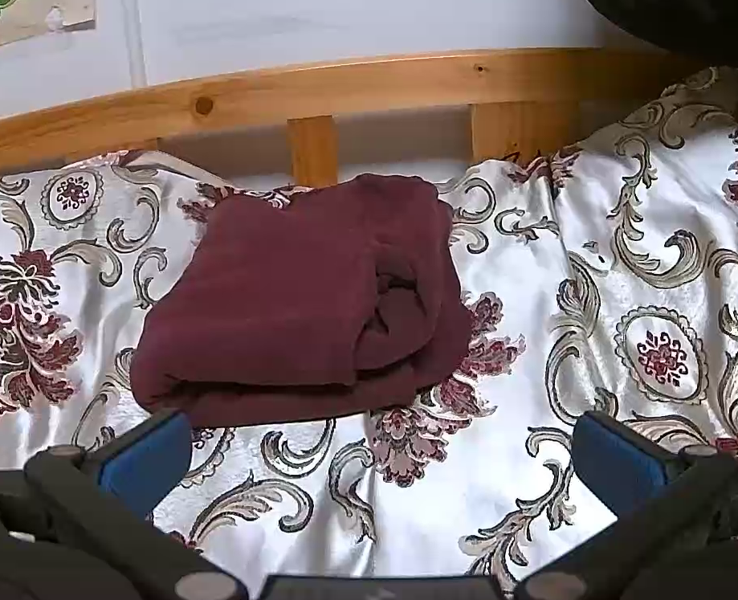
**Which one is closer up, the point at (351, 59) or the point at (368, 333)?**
The point at (368, 333)

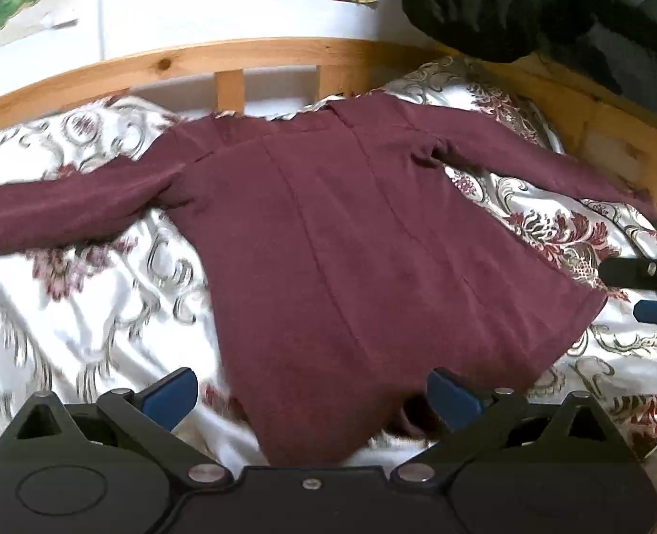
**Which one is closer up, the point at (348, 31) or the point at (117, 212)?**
The point at (117, 212)

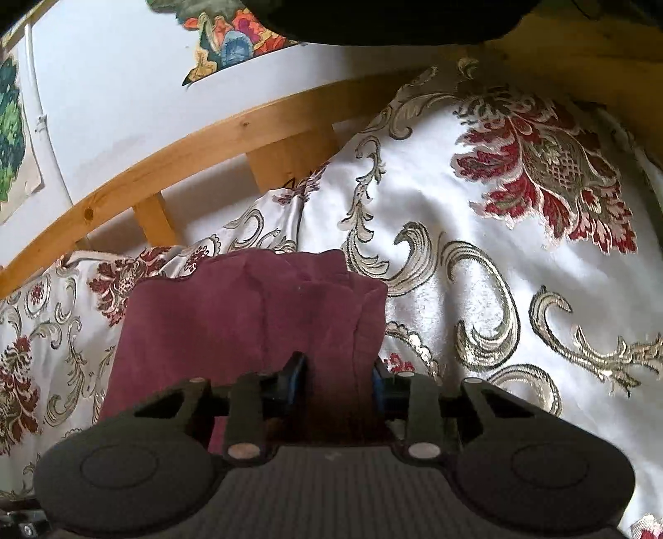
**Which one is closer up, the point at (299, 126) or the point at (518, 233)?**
The point at (518, 233)

